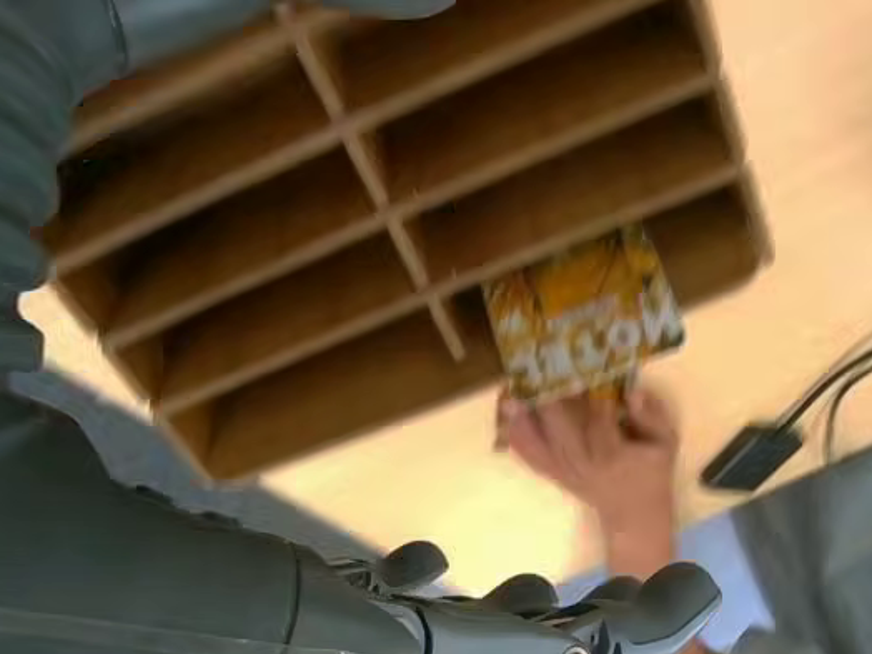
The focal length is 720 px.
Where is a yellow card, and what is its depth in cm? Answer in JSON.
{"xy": [584, 315], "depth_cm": 22.6}
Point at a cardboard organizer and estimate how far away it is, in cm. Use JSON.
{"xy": [401, 200], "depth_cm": 21.1}
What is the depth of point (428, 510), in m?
0.528
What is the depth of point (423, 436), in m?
0.455
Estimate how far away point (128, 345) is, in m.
0.232
